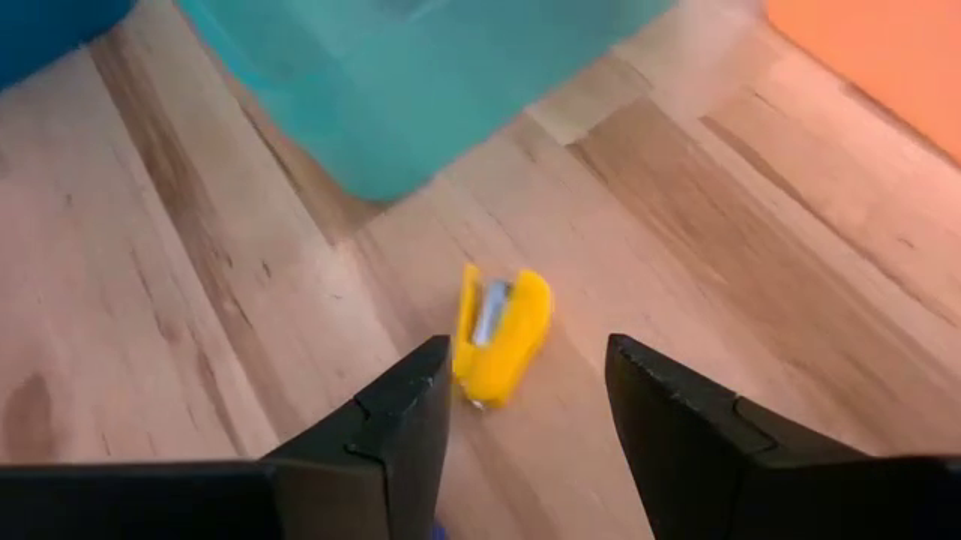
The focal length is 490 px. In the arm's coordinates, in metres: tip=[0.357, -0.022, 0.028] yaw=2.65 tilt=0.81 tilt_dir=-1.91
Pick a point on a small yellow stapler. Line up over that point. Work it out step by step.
Small yellow stapler: pixel (503, 336)
Spot straight below the gripper: (544, 390)
Error right in the picture ~ -0.010 m
Error up in the picture ~ 0.012 m
Picture right, in the arm's axes = (cos(yaw), sin(yaw)) = (cos(2.65), sin(2.65)) = (-0.882, 0.472)
Picture up, in the arm's axes = (-sin(yaw), cos(yaw)) = (-0.472, -0.882)
Move = error right * picture right + error up * picture up = -0.010 * (-0.882, 0.472) + 0.012 * (-0.472, -0.882) = (0.003, -0.015) m
Target = tip + move = (0.357, -0.022) + (0.003, -0.015) = (0.360, -0.037) m
Distance to move = sqrt(0.003**2 + (-0.015)**2) = 0.015 m
Lined up to begin with (within 0.02 m)? 0.015 < 0.02, so yes
